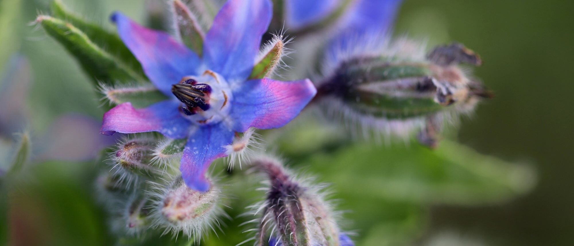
Operator: The veined petal at pixel (268, 102) — depth? Give it in centimetres.
Robot: The veined petal at pixel (268, 102) sits about 8.8 cm away.
Operator: Distance of the black stamen cone at pixel (192, 94) relative to the purple-tinged bud at pixel (401, 88)? Give it in centimetres.
Robot: 2.9 cm
Operator: Longest side of the purple-tinged bud at pixel (401, 88) — how long? Give it in centimetres.
Robot: It measures roughly 2.3 cm.
Operator: What's the as-the-crow-flies distance from the purple petal at pixel (157, 53) to the veined petal at pixel (268, 102)? Give it in centimetres.
Robot: About 1.8 cm.
Operator: Give me a length estimate for the purple petal at pixel (157, 53). Give it in centimetres.
Robot: Around 1.2 cm long.
